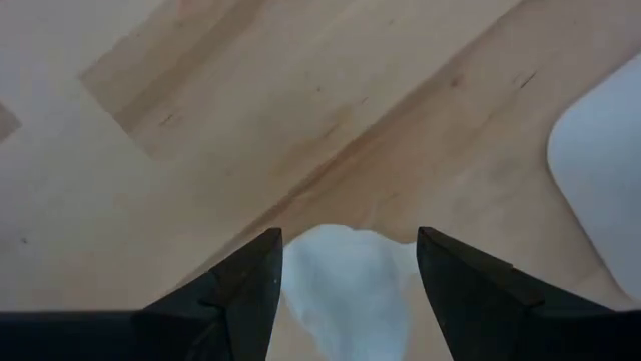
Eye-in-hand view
In the gripper's forward direction, the gap from the tips to the whitish garlic bulb located at column 345, row 300 measures 3.2 centimetres.
